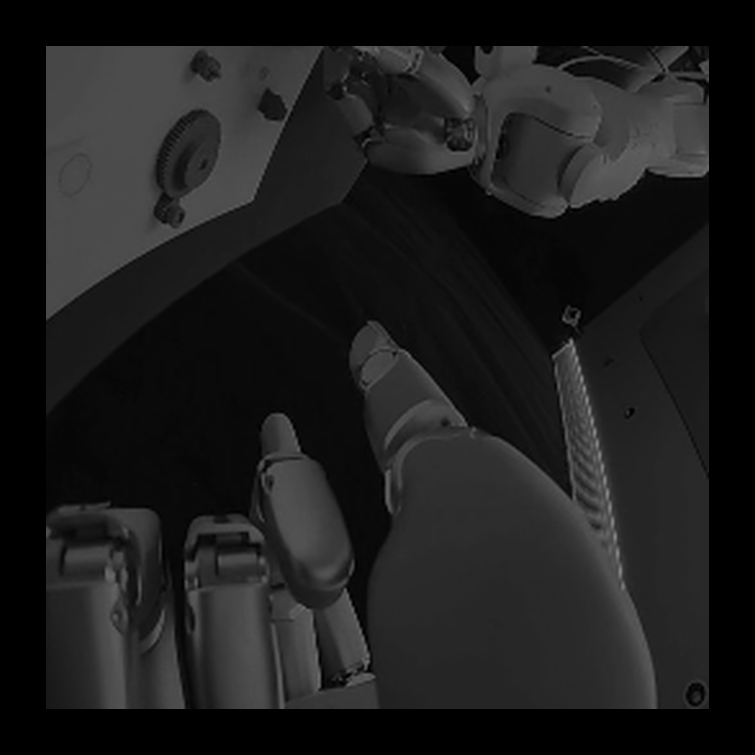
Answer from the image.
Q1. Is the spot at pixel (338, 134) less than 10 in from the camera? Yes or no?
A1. no

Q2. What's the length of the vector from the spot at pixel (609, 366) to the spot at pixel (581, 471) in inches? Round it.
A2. around 28 in

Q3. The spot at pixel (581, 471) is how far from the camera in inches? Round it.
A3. around 71 in

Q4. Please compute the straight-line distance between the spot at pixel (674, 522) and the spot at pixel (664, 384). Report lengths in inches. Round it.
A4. around 30 in

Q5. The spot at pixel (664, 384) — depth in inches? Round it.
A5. around 65 in

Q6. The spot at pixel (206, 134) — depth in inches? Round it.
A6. around 10 in

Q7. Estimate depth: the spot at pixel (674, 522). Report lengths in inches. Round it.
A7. around 46 in

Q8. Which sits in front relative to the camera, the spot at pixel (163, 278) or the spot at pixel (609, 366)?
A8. the spot at pixel (163, 278)

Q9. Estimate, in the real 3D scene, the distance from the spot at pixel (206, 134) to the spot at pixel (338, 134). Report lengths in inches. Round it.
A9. around 13 in

